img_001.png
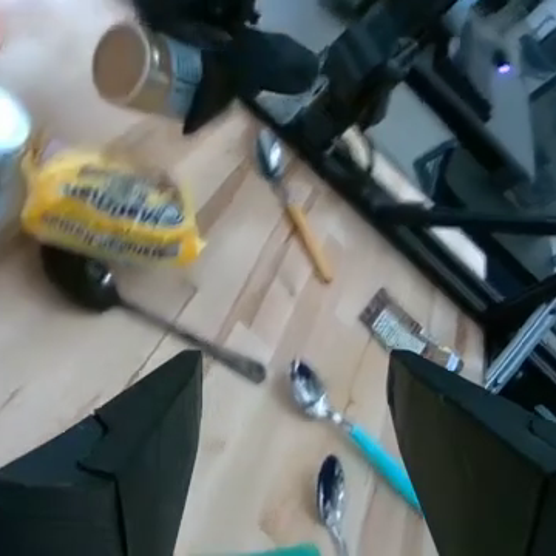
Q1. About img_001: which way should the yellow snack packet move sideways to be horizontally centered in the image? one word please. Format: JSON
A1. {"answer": "right"}

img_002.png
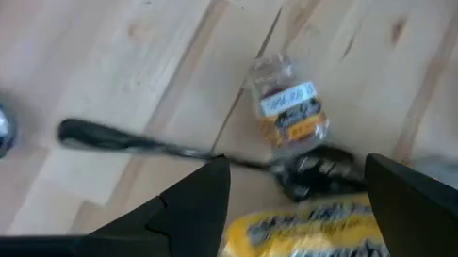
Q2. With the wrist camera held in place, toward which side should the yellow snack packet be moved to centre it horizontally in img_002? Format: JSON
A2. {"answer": "left"}

